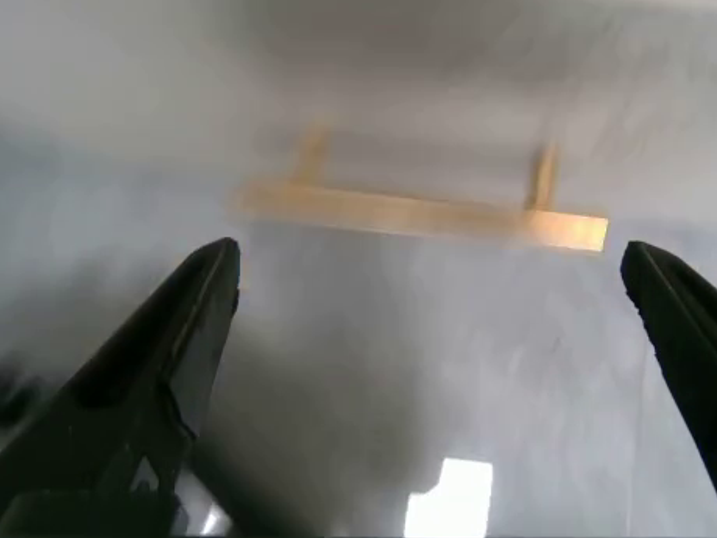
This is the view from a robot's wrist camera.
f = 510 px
**Estimate how far the spot at pixel (44, 336) lies from the spot at pixel (694, 515) in the physical scene. [m]**
0.825 meters.

**How far into the scene is the spot at pixel (694, 515), counting from the camera? [m]**
0.587 meters.

**How far away does the spot at pixel (367, 404) sit from the point where this was shot? [m]**
0.643 meters.

